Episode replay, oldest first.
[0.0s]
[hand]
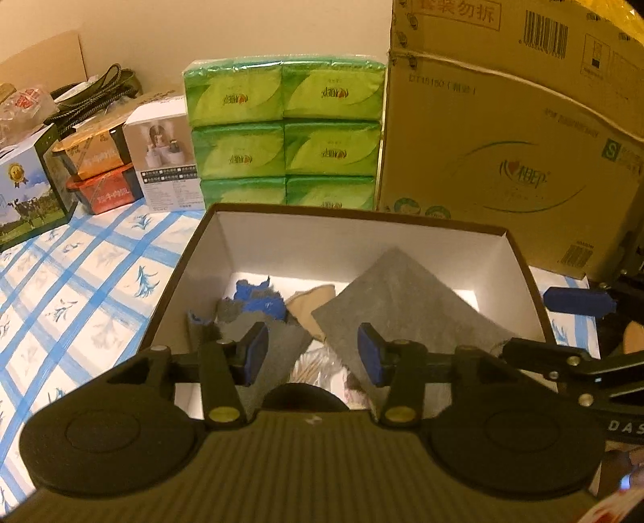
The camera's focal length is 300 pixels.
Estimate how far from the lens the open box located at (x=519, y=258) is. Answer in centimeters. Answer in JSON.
{"result_cm": 26.8}
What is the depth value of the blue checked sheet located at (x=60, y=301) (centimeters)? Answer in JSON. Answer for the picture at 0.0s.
{"result_cm": 35.2}
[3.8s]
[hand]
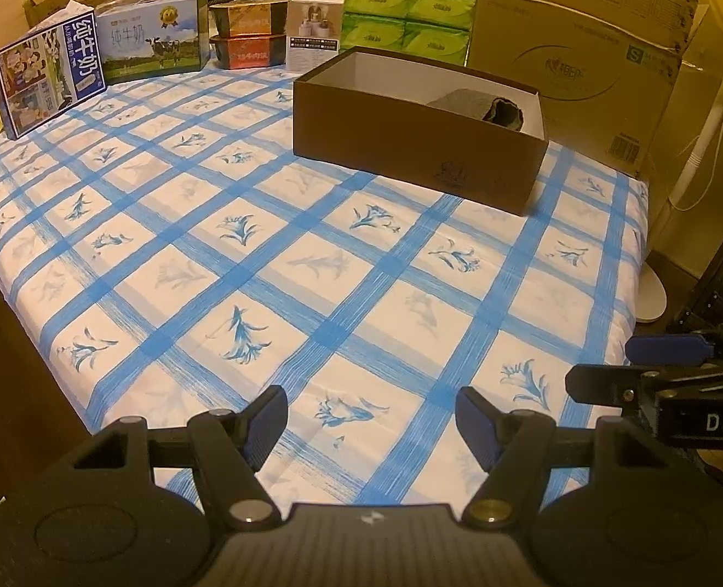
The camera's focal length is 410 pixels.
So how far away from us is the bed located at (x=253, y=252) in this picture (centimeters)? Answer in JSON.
{"result_cm": 43.4}
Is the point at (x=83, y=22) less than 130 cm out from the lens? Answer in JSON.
{"result": true}
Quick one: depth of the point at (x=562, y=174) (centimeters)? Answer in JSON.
{"result_cm": 62.0}
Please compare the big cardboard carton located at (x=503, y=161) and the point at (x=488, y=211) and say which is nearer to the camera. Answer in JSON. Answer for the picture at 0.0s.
{"result": "big cardboard carton located at (x=503, y=161)"}
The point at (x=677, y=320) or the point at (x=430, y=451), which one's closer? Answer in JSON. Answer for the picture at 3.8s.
{"result": "point at (x=430, y=451)"}
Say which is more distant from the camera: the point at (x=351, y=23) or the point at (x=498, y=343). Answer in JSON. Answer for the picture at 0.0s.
{"result": "point at (x=351, y=23)"}
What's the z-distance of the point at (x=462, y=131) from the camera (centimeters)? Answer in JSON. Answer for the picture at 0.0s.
{"result_cm": 31.4}
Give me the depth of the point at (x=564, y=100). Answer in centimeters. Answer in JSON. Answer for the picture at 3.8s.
{"result_cm": 64.4}
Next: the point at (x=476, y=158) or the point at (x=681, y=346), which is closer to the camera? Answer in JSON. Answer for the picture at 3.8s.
{"result": "point at (x=681, y=346)"}
